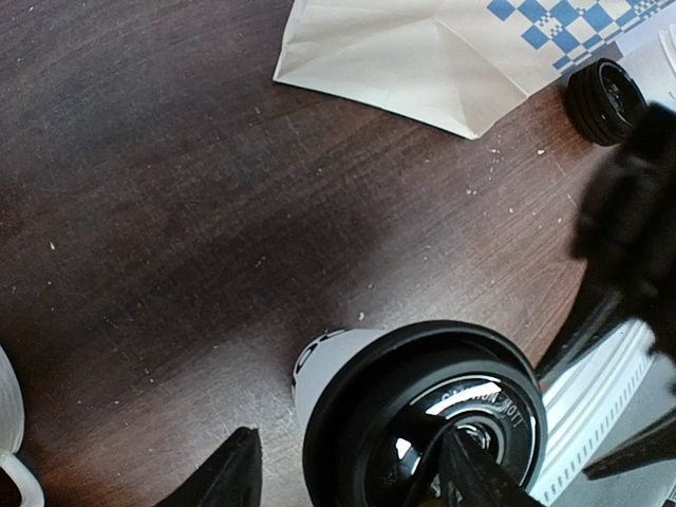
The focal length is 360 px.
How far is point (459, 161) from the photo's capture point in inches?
9.78

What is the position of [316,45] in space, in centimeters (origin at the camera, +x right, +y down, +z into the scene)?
(-1.8, -12.8, 18.2)

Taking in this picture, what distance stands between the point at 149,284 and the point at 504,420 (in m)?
0.18

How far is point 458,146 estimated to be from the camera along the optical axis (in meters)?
0.25

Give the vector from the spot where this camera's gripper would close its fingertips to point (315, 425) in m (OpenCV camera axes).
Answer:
(-0.010, -0.007, 0.001)

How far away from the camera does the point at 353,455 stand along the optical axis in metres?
0.09

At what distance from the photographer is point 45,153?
0.16 metres

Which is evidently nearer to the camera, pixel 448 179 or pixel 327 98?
pixel 327 98

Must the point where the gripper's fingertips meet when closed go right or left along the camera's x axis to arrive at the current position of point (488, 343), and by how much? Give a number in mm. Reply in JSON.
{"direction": "right", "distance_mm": 45}

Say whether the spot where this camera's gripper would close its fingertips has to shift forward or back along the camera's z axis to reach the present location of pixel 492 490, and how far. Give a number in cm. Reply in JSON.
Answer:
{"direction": "back", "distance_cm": 3.4}

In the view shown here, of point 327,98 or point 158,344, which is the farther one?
point 327,98

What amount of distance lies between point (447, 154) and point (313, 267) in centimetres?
12.9

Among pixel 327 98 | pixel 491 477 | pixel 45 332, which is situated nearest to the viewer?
pixel 491 477

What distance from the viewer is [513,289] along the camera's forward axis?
25.6 centimetres

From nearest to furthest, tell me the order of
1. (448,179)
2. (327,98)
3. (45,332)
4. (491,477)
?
(491,477)
(45,332)
(327,98)
(448,179)

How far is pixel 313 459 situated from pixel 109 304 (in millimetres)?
151

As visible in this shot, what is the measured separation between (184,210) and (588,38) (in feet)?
0.80

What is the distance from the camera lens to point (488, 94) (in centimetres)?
20.4

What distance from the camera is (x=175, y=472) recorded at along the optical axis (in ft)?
0.57

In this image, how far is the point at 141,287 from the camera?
0.580 feet

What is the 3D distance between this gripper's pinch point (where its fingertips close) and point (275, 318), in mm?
117

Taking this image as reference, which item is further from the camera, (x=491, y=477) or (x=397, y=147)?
(x=397, y=147)

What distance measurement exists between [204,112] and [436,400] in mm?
201

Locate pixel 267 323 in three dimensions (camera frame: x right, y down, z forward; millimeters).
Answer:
(-46, 34, 198)

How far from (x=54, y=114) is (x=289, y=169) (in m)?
0.17

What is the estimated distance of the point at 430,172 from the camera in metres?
0.24

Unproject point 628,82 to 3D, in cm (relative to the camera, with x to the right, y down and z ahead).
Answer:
(30.2, -19.5, 26.5)
